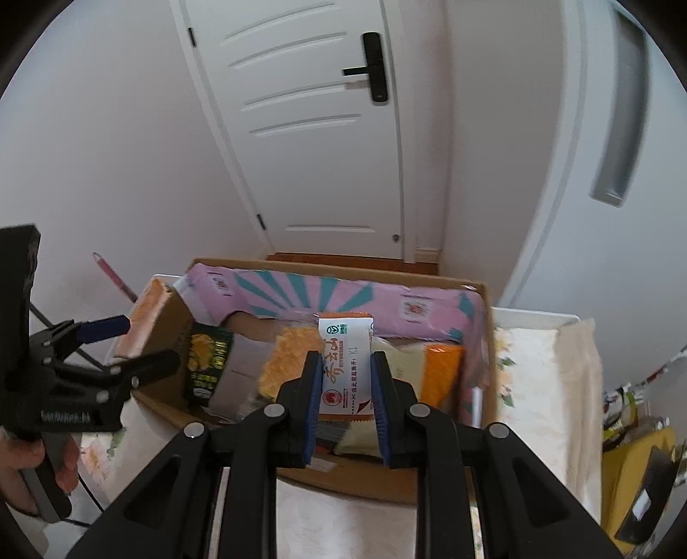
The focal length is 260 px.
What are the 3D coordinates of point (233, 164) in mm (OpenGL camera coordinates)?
(-531, 619, -1081)

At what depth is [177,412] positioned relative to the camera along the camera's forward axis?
0.183 metres

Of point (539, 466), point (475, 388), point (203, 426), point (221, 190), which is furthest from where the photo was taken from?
point (221, 190)

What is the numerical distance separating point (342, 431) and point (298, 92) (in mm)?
1056

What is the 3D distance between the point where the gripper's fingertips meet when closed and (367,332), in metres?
0.021

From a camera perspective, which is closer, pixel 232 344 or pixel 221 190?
pixel 232 344

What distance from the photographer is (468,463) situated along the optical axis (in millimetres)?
62

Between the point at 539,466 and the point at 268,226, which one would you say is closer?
the point at 539,466

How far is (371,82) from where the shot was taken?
0.683 meters

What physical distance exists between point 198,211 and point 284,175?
42.4 cm

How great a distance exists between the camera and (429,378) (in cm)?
20.5

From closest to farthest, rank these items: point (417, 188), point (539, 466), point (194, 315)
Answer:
point (539, 466) → point (194, 315) → point (417, 188)

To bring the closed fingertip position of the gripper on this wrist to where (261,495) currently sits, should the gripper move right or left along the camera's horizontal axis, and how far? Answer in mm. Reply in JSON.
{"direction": "left", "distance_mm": 20}

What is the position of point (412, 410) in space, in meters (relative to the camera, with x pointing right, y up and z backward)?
(0.022, -0.037, -0.077)

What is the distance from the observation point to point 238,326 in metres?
0.327

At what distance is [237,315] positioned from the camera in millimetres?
335

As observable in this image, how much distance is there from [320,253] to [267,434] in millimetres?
1443

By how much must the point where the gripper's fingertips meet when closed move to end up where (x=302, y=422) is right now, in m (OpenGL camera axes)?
(-0.014, -0.005, 0.053)

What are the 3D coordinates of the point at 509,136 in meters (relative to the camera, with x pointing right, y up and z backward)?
(0.198, 0.187, -0.229)

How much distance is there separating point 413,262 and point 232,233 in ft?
3.121

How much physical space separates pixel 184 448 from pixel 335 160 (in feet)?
3.644

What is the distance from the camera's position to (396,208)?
112.2cm

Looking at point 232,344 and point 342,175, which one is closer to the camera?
point 232,344

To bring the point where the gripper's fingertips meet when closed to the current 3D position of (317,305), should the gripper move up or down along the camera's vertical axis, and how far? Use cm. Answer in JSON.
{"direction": "up", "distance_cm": 2.4}

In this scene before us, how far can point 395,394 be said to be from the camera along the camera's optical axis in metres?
0.087

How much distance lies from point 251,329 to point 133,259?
0.758 meters

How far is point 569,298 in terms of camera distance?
245 millimetres
